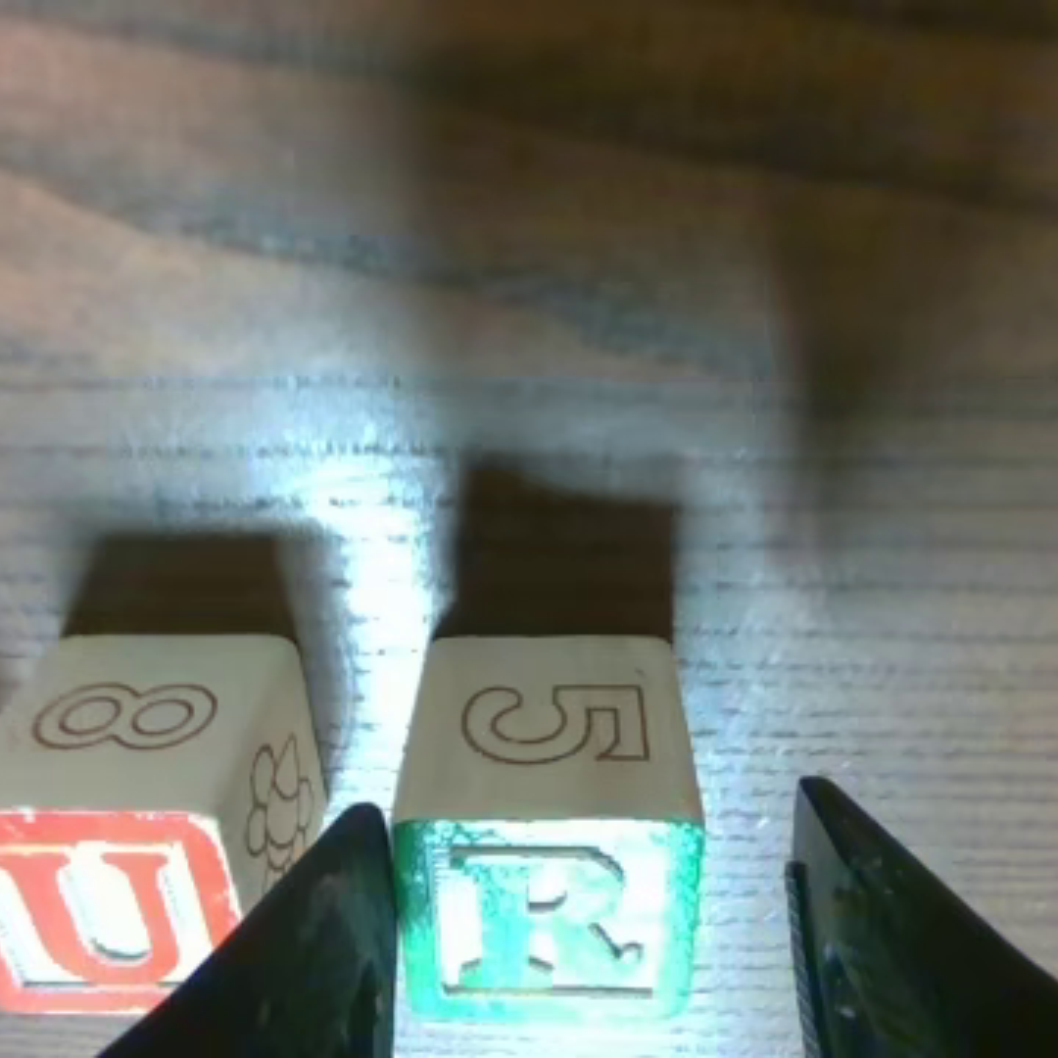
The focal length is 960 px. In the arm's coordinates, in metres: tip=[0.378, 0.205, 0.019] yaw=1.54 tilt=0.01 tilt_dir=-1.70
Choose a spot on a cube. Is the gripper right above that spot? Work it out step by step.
Cube: at (548, 806)
Going straight down, the gripper lands at: (564, 874)
Offset right in the picture ≈ -0.001 m
Offset up in the picture ≈ 0.009 m
Picture right, in the arm's axes = (cos(yaw), sin(yaw)) = (cos(1.54), sin(1.54)) = (0.031, 1.000)
Picture up, in the arm's axes = (-sin(yaw), cos(yaw)) = (-1.000, 0.031)
Move = offset right × picture right + offset up × picture up = -0.001 × (0.031, 1.000) + 0.009 × (-1.000, 0.031) = (-0.009, -0.001) m
Goal = tip + move = (0.378, 0.205) + (-0.009, -0.001) = (0.369, 0.204) m
Length of the move = √((-0.009)² + (-0.001)²) = 0.009 m
Lined up (within 0.02 m)? 0.009 < 0.02, so yes
